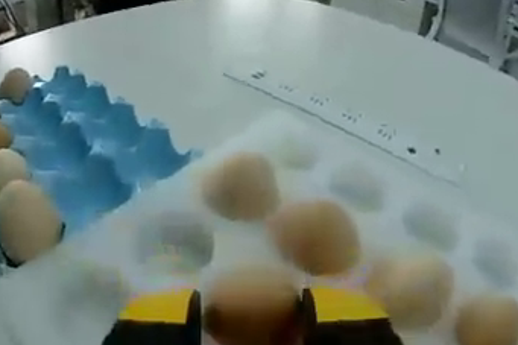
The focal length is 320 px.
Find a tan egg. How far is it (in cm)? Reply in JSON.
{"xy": [239, 187], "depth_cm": 16.5}
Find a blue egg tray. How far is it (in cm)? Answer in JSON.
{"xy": [84, 142], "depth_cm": 20.4}
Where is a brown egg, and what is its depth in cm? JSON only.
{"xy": [316, 236], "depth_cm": 14.2}
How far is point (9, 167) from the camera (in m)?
0.15
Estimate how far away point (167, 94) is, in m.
0.33
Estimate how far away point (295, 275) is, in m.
0.13
